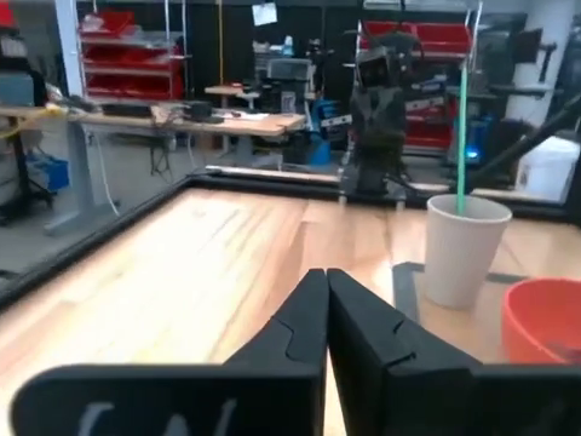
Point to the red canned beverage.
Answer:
not found
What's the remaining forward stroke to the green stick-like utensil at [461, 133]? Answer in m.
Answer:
around 0.394 meters
